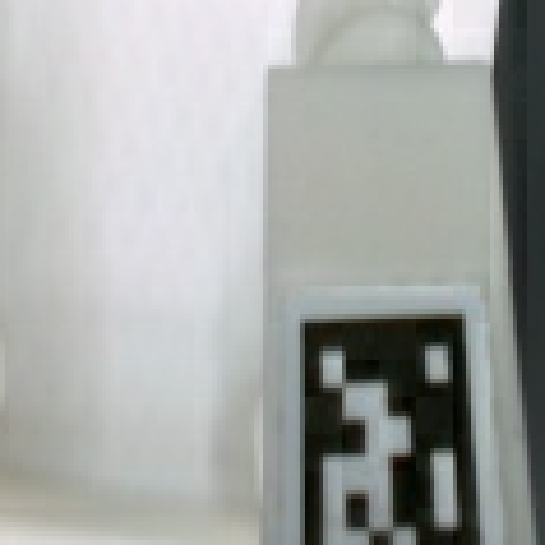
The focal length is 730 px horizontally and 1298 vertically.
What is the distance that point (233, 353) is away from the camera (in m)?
0.252

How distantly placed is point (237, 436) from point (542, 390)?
0.370 feet

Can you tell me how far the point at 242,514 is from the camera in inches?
9.95

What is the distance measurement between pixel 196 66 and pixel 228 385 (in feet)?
0.201

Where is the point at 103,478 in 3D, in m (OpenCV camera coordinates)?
(-0.056, 0.039, 0.253)

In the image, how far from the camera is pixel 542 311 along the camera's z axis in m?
0.260

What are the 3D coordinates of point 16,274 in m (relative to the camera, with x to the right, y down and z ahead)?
(-0.082, 0.000, 0.245)

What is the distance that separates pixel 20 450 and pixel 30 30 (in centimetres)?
7.7

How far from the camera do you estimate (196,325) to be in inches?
9.85

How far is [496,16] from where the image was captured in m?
0.248

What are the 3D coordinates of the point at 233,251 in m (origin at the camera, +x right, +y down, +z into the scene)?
(-0.013, -0.004, 0.249)

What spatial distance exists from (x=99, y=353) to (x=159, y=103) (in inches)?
1.99

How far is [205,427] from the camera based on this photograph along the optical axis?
0.253 m

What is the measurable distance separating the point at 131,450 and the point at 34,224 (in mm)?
52

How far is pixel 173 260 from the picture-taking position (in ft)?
0.813

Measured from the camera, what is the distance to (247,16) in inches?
9.55

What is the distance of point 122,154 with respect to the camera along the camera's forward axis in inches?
9.60

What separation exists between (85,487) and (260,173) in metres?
0.083
